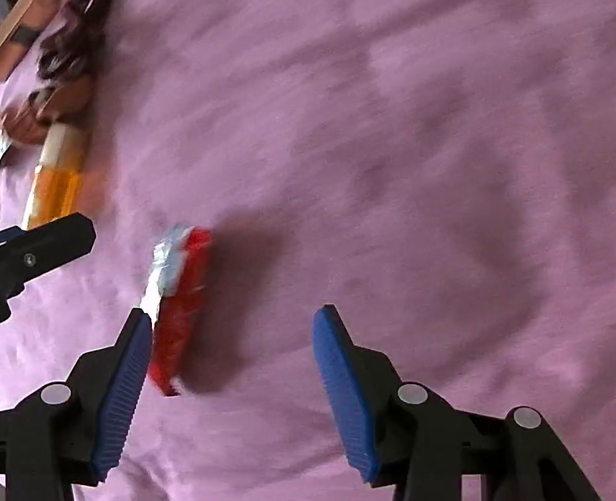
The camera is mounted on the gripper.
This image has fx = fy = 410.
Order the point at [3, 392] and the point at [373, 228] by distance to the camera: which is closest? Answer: point at [373, 228]
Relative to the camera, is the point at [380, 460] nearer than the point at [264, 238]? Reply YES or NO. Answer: YES
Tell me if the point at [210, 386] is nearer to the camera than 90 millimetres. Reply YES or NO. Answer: NO
